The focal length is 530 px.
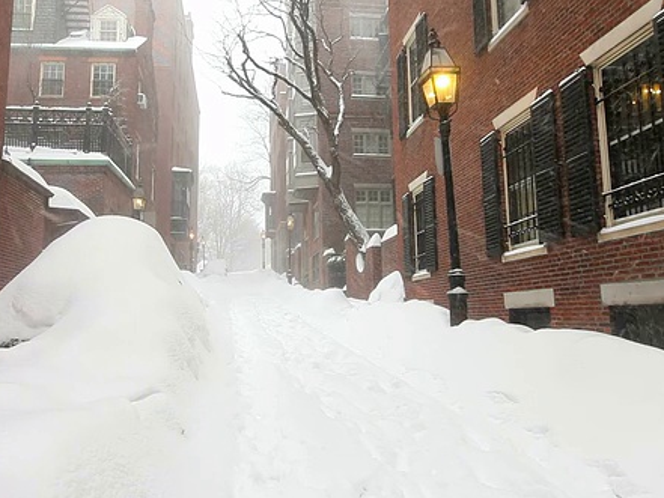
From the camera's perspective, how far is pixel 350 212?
59.0 feet

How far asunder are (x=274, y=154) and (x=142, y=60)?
62.4 ft

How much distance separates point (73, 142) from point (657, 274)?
1906cm

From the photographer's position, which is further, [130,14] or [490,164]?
[130,14]

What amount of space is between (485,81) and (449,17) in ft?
7.40

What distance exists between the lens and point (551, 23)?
725 cm

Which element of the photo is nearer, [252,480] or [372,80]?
[252,480]

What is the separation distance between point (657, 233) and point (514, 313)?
323 cm

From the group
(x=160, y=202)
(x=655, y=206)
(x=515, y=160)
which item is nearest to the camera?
(x=655, y=206)

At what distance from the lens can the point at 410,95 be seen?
43.6 ft

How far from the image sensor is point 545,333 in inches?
213

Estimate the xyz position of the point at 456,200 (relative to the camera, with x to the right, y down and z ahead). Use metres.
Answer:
(2.38, -0.93, 10.33)

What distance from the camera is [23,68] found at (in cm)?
2584

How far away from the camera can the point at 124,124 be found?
2556 centimetres

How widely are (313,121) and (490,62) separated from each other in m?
20.6

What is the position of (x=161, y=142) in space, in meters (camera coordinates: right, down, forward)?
(-11.73, -7.36, 35.58)

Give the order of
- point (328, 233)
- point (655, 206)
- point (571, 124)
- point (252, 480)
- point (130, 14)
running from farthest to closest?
point (130, 14)
point (328, 233)
point (571, 124)
point (655, 206)
point (252, 480)

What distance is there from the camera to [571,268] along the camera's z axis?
267 inches

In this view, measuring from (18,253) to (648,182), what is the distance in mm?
12182

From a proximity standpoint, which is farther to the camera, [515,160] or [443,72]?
[515,160]

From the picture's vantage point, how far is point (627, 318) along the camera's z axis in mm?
5998

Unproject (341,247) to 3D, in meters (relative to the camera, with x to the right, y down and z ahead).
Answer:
(0.41, -0.08, 26.34)

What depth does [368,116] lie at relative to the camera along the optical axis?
1059 inches
